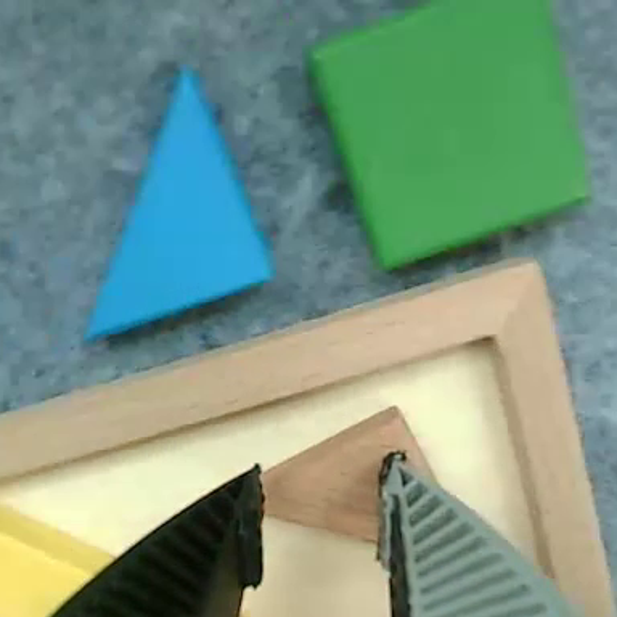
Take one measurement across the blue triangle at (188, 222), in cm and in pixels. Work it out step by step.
Real span ≈ 2.3 cm
Edges: (133, 202), (269, 252)
Apparent span = √((269 - 133)² + (252 - 202)²) = 145 px
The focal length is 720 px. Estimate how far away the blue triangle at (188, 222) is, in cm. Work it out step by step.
Depth = focal length × real span / apparent span = 720 × 2.3 / 145 = 11.4 cm
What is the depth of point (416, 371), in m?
0.128
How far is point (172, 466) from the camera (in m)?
0.135
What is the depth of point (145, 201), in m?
0.115
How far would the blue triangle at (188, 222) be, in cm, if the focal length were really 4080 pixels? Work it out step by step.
Depth = focal length × real span / apparent span = 4080 × 2.3 / 145 = 64.7 cm
